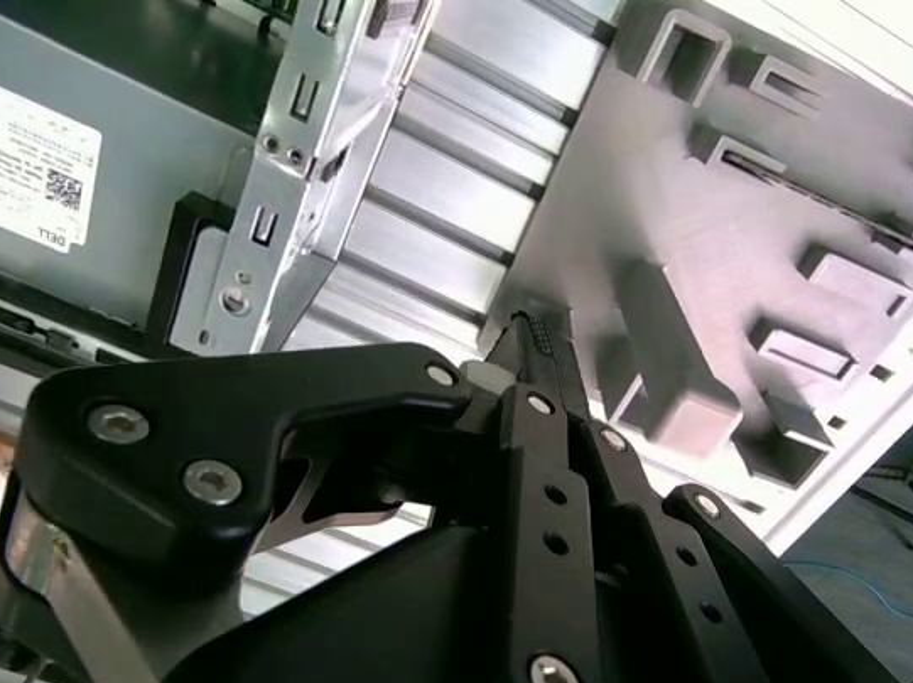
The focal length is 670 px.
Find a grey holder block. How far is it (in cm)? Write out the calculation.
Location: (826, 268)
Opposite edges: (802, 258), (908, 306)
Size in the image = √((908 - 802)² + (306 - 258)²) = 116 px
Real size ≈ 6.3 cm
Depth = focal length × real size / size in the image = 670 × 6.3 / 116 = 36.4 cm
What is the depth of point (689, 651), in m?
0.079
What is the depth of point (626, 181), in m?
0.339
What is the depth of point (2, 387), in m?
0.427
